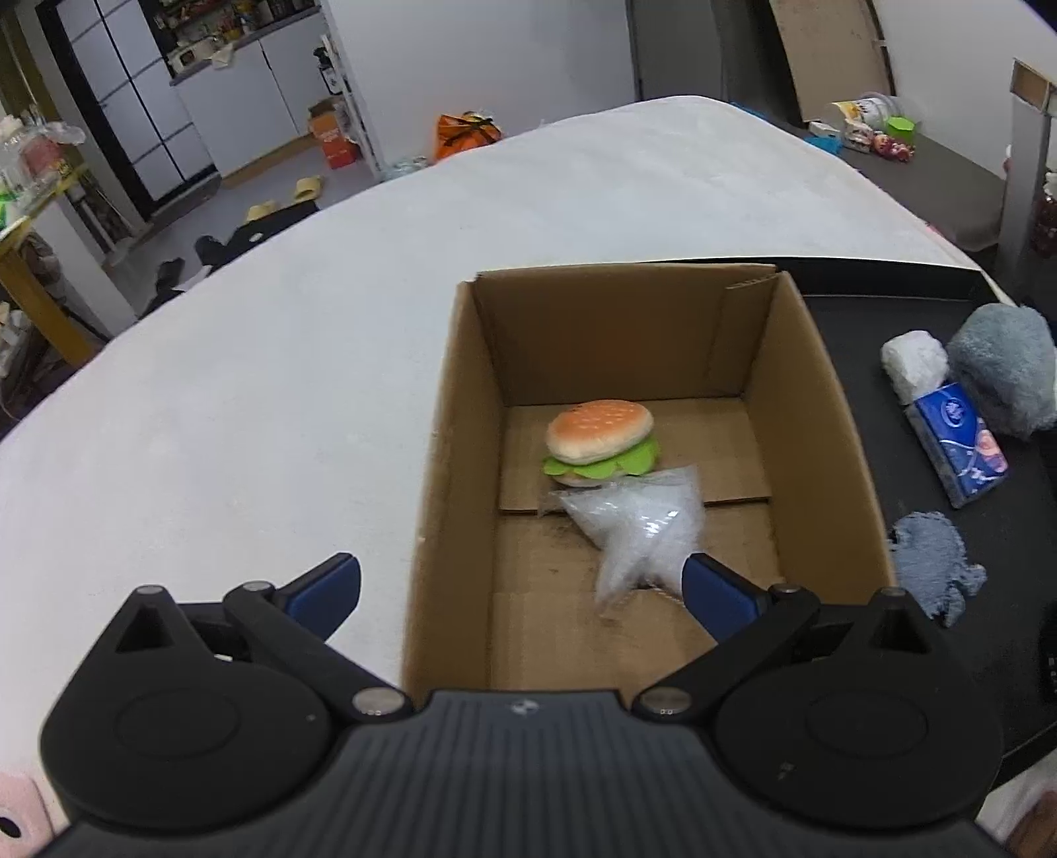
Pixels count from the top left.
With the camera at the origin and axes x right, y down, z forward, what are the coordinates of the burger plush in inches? (1.2, 0.1, 8.1)
